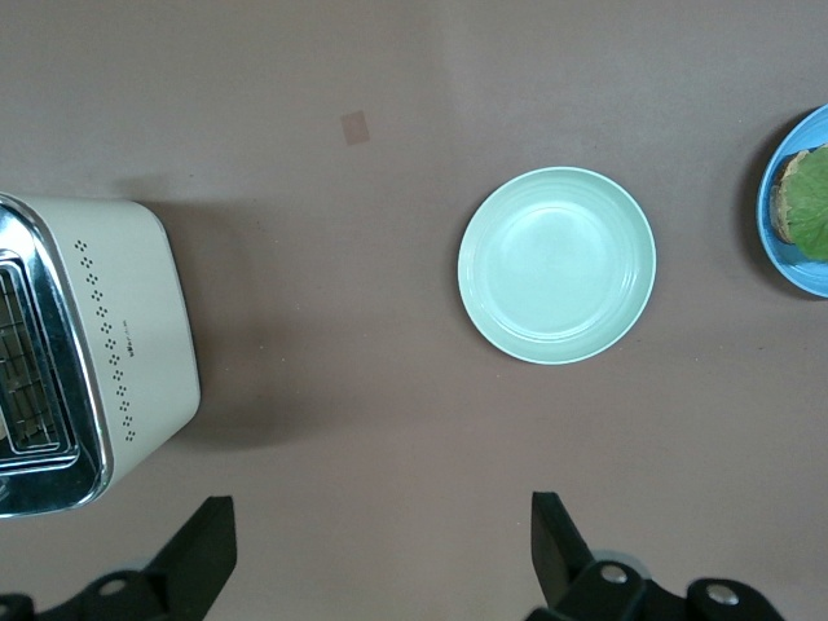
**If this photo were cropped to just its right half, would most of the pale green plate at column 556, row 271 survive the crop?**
Yes.

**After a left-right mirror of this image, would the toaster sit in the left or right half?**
Right.

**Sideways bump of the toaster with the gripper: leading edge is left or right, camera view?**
Left.

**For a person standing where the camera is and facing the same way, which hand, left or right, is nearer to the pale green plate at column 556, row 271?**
Right.

